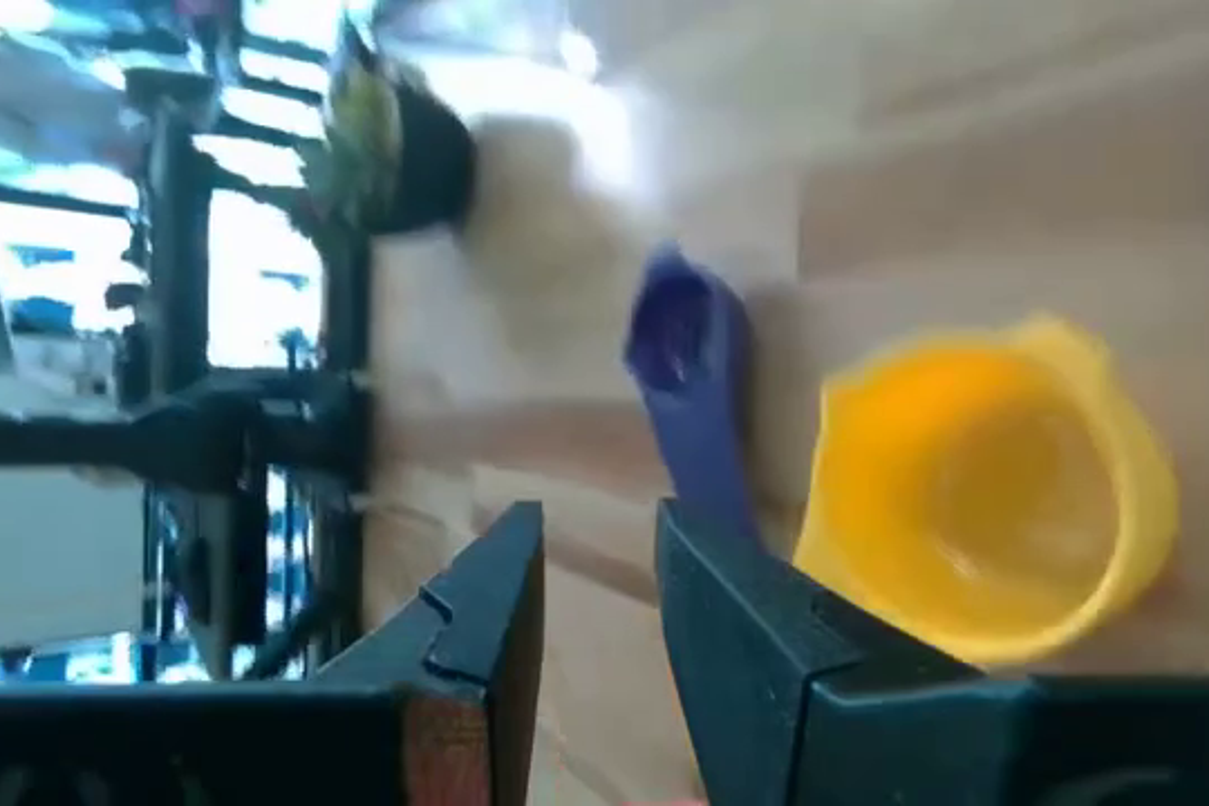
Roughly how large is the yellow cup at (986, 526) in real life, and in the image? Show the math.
Physical size ~ 7.1 cm
Edge pixels: (950, 335), (1012, 663)
Size in the image = sqrt((1012 - 950)**2 + (663 - 335)**2) = 334 px
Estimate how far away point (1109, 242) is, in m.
0.172
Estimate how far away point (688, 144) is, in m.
0.300
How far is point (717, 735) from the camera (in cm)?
8.0
